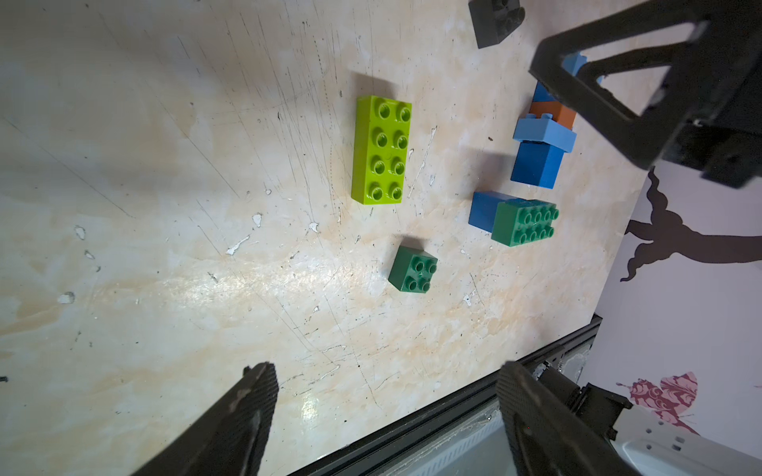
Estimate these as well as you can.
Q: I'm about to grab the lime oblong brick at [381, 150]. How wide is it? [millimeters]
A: 36
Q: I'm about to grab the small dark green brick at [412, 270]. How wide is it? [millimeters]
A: 36
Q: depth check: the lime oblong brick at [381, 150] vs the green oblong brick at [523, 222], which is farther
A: green oblong brick
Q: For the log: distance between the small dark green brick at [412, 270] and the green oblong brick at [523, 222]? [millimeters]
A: 95
